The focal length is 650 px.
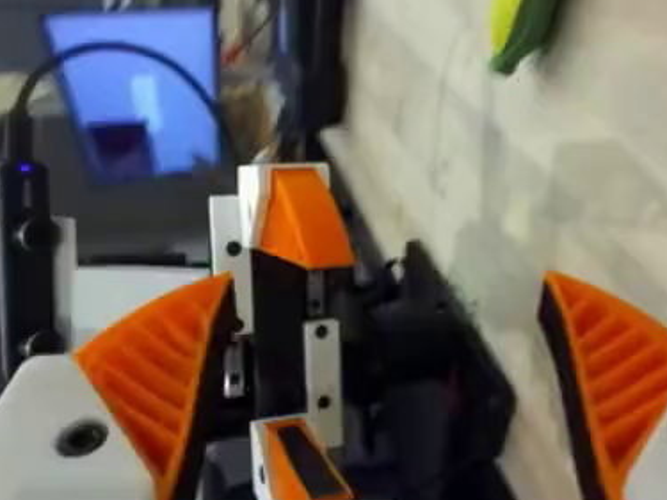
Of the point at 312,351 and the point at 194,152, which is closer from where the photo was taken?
the point at 312,351

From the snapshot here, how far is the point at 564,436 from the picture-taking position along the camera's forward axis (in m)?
0.389

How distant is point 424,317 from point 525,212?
0.437 ft

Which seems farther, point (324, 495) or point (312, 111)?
point (312, 111)

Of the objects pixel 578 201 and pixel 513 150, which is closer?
pixel 578 201

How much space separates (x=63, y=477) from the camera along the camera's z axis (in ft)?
0.402

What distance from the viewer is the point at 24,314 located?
369mm

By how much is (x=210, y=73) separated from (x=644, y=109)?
135.2 cm

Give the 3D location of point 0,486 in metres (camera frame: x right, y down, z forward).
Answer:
(-0.059, 0.042, 0.120)

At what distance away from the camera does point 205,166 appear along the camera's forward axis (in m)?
1.773

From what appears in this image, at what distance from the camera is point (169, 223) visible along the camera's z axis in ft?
10.594

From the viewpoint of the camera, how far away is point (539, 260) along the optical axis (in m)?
0.395

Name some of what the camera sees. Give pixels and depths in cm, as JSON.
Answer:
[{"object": "yellow-green vegetable", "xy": [527, 2], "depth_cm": 33.4}]

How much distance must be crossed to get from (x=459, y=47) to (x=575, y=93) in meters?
0.145

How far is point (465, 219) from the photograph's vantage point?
489 millimetres

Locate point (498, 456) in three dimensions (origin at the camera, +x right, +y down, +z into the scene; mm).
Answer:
(123, 154, 477)

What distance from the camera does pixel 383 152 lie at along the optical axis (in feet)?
2.152

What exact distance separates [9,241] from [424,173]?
326 millimetres
